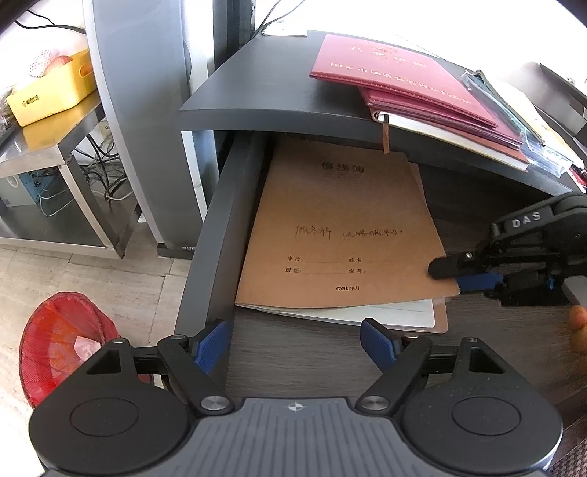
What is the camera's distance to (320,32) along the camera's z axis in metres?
0.408

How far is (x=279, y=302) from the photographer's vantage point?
0.703ft

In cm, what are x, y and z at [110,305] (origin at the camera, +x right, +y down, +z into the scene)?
(-55.5, 14.2, 66.9)

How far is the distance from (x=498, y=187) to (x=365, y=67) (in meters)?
0.359

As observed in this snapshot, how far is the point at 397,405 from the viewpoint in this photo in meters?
0.060

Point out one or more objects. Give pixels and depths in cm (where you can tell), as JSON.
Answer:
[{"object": "red bin", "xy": [62, 337]}, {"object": "yellow box", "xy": [51, 92]}, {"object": "open drawer", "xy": [220, 219], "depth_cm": 17.5}]

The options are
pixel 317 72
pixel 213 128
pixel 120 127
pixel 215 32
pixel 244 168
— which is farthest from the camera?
pixel 120 127

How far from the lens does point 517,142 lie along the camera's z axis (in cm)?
15.2

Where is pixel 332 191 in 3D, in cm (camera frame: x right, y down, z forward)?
(3.8, -7.1, 28.2)

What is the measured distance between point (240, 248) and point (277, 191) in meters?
0.089

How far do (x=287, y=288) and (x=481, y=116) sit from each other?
0.674 ft

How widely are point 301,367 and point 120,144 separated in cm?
54.4

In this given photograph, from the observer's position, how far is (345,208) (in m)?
0.269

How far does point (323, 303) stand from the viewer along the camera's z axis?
0.214 m

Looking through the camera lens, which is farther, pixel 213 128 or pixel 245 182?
pixel 245 182

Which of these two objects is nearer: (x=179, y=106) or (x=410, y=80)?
(x=410, y=80)

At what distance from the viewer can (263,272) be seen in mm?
228

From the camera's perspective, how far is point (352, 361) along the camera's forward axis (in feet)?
0.691
